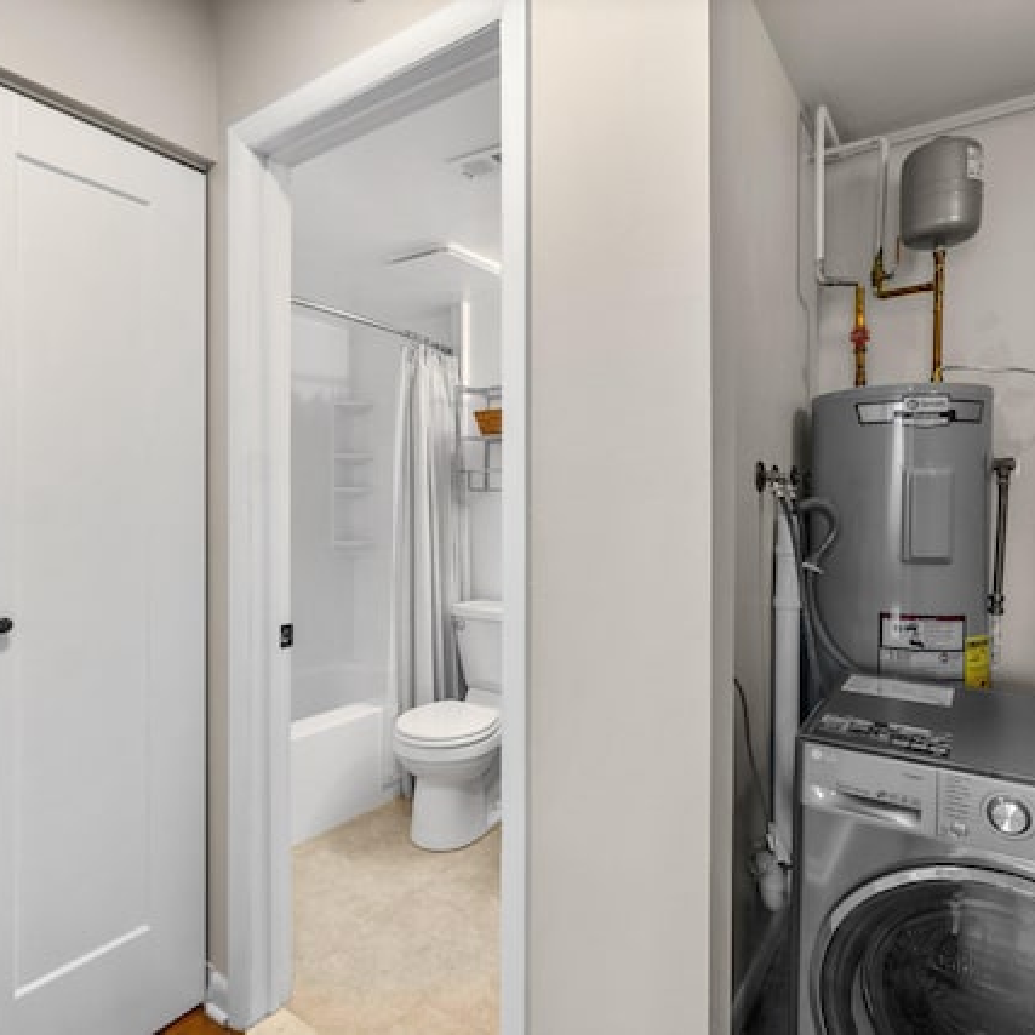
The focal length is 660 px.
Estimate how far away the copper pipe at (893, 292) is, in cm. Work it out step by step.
Edge pixels: (936, 248), (932, 382)
Actual span ≈ 37.7 cm
Span in the image = √((936 − 932)² + (382 − 248)²) = 134 px
Distance = focal length × actual span / span in the image = 660 × 37.7 / 134 = 185.7 cm
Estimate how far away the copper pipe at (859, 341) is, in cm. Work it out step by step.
Edge pixels: (859, 283), (859, 387)
Actual span ≈ 31.2 cm
Span in the image = 387 − 283 = 104 px
Distance = focal length × actual span / span in the image = 660 × 31.2 / 104 = 198.0 cm
